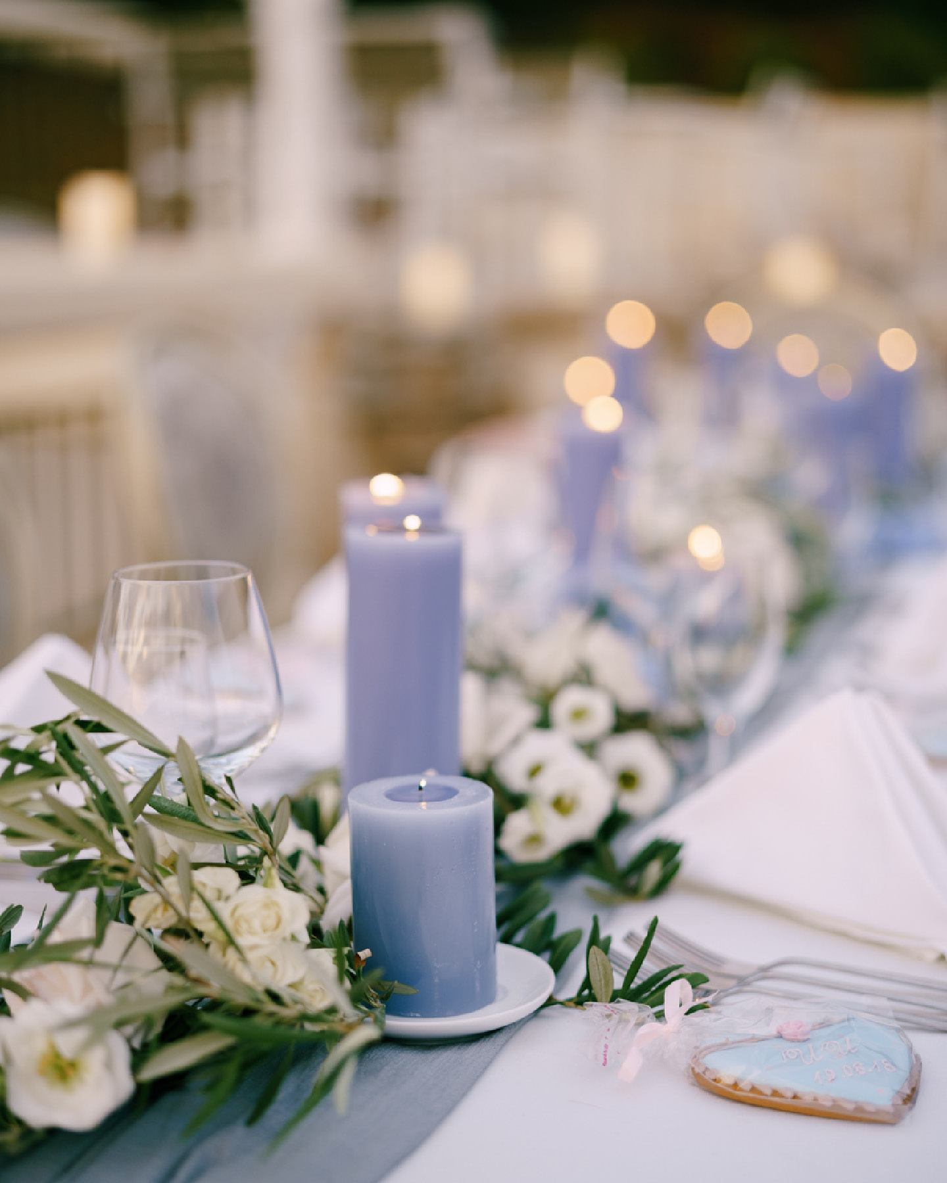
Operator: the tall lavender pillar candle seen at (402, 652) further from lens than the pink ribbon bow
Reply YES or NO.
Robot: YES
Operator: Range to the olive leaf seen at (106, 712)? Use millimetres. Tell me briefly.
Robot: It's about 872 millimetres away.
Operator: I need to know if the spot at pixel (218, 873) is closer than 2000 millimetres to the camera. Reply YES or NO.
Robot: YES
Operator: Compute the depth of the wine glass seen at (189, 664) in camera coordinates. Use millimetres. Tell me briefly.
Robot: Approximately 960 millimetres.
